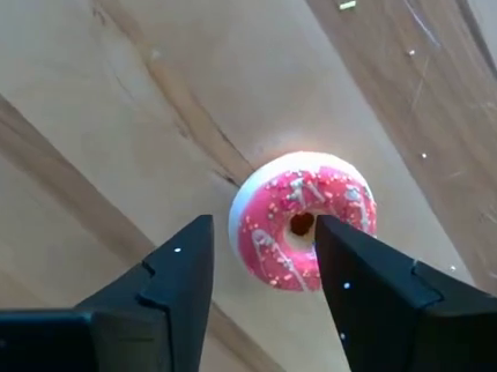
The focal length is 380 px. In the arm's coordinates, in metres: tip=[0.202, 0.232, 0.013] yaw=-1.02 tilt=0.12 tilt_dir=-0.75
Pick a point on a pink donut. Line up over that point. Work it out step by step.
Pink donut: at (304, 183)
Spot straight below the gripper: (267, 219)
Error right in the picture ≈ 0.011 m
Error up in the picture ≈ 0.012 m
Picture right, in the arm's axes = (cos(yaw), sin(yaw)) = (cos(-1.02), sin(-1.02)) = (0.523, -0.852)
Picture up, in the arm's axes = (-sin(yaw), cos(yaw)) = (0.852, 0.523)
Move = error right * picture right + error up * picture up = 0.011 * (0.523, -0.852) + 0.012 * (0.852, 0.523) = (0.016, -0.003) m
Target = tip + move = (0.202, 0.232) + (0.016, -0.003) = (0.218, 0.229) m
Length of the move = sqrt(0.016^2 + (-0.003)^2) = 0.016 m
Lined up before the move (within 0.02 m)? 0.016 < 0.02, so yes
